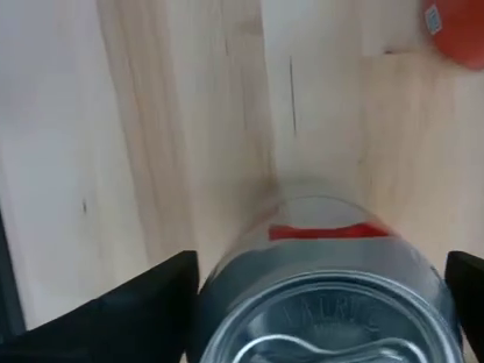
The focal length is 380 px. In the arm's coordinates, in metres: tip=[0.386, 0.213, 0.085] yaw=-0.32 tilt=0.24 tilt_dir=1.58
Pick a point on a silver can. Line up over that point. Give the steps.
Silver can: pixel (328, 342)
Spot straight below the gripper: (334, 271)
Gap right in the image ≈ -0.001 m
Gap up in the image ≈ -0.003 m
Image right, in the arm's axes = (cos(yaw), sin(yaw)) = (cos(-0.32), sin(-0.32)) = (0.949, -0.315)
Image up, in the arm's axes = (-sin(yaw), cos(yaw)) = (0.315, 0.949)
Move = gap right · image right + gap up · image up = -0.001 · (0.949, -0.315) + (-0.003) · (0.315, 0.949) = (-0.002, -0.003) m
New position = tip + move = (0.386, 0.213) + (-0.002, -0.003) = (0.384, 0.210) m
Distance to move = √((-0.002)² + (-0.003)²) = 0.004 m
Already lined up (within 0.02 m)? 0.004 < 0.02, so yes
